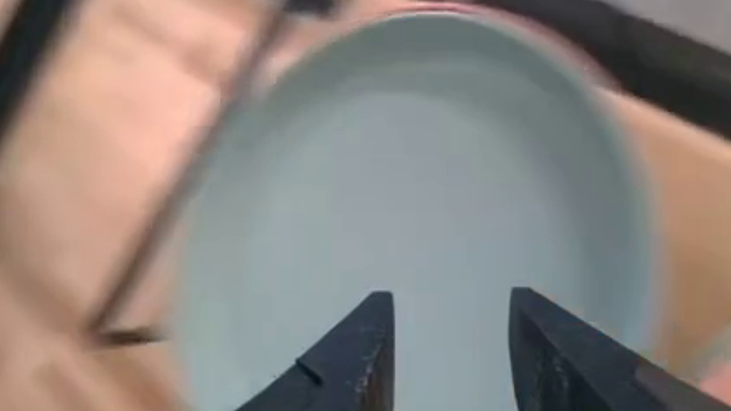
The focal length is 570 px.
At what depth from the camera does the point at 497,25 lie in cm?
18.6

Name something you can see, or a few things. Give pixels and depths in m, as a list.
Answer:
- pale blue-green plate (406, 235): 0.205 m

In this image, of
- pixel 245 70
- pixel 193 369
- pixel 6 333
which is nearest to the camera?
pixel 193 369

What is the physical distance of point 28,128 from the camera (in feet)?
2.002

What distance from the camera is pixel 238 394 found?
22.2 centimetres

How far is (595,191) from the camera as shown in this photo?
0.162 m

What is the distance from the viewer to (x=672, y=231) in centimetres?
18.6

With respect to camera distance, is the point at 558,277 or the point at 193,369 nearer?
the point at 558,277

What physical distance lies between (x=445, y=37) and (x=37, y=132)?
0.543 metres

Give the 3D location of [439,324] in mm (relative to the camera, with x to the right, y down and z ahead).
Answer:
(26, 40, 190)

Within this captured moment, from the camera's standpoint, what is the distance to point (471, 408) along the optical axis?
6.93 inches

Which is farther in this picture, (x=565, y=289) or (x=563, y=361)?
(x=565, y=289)

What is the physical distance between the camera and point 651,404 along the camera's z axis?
6.1cm

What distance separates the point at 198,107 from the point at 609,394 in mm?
488

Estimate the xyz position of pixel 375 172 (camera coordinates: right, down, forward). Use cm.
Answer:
(0.4, -1.3, 21.7)

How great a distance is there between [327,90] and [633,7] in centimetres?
115.6

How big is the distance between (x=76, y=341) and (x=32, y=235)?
0.421 ft

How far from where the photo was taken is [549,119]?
0.571 feet
